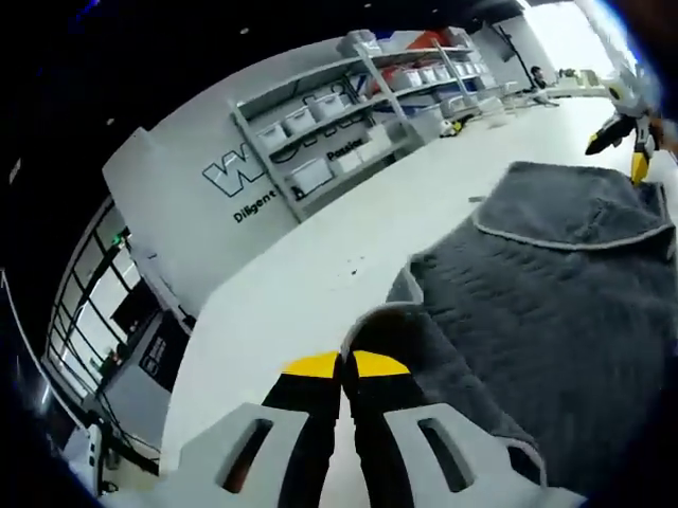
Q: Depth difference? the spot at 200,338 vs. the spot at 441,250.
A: approx. 20.7 centimetres
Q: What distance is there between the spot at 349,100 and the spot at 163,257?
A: approx. 298.2 centimetres
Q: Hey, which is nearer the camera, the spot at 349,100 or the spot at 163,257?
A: the spot at 163,257
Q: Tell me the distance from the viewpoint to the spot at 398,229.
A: approx. 39.5 centimetres
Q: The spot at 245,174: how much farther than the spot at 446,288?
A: approx. 201.5 centimetres
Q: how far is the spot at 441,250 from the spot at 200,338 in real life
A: approx. 59.2 centimetres
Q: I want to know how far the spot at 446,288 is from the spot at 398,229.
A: approx. 19.8 centimetres
